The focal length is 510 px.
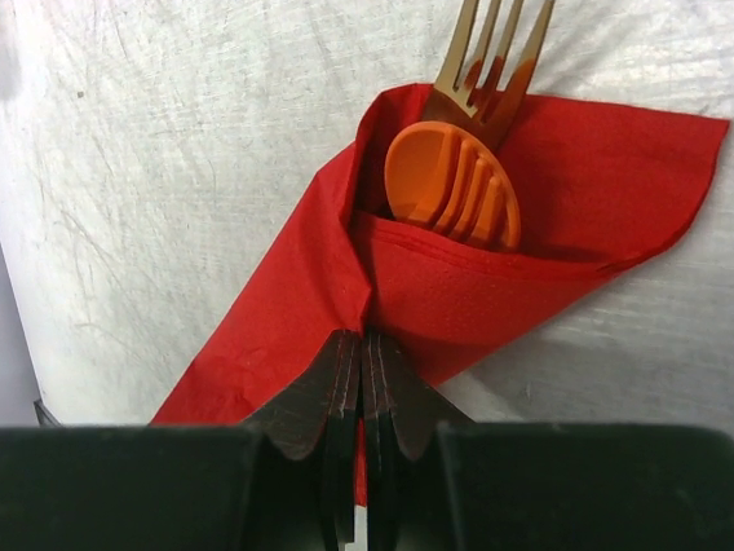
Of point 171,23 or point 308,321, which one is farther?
point 171,23

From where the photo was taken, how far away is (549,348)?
0.127 m

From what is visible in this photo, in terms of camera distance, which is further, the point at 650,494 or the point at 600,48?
the point at 600,48

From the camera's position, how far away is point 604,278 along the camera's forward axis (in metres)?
0.108

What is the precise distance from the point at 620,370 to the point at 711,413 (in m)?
0.019

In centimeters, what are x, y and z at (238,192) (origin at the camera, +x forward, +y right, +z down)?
(20.9, -5.3, -3.4)

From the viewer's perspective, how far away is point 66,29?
30.0 centimetres

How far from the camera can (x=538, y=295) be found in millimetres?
114

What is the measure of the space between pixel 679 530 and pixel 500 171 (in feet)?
0.294

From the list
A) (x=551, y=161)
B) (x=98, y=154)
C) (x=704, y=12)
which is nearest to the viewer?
(x=704, y=12)

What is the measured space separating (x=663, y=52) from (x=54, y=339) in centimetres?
58.6

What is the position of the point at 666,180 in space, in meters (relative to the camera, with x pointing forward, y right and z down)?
(0.100, 0.059, -0.019)

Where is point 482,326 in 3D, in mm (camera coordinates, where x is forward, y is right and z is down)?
(123, 28, 12)

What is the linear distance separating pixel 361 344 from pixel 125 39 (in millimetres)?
215

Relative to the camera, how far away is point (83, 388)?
48.4 cm

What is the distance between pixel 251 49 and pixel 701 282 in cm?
15.8

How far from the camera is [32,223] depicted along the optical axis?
0.470 m

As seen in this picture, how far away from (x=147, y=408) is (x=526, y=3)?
0.352 metres

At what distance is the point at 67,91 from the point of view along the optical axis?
1.061ft

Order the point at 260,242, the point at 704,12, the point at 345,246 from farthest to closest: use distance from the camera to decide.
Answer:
the point at 260,242
the point at 345,246
the point at 704,12

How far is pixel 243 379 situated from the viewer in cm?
17.8

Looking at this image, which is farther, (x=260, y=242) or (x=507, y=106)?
(x=260, y=242)

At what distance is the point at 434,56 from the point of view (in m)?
0.130
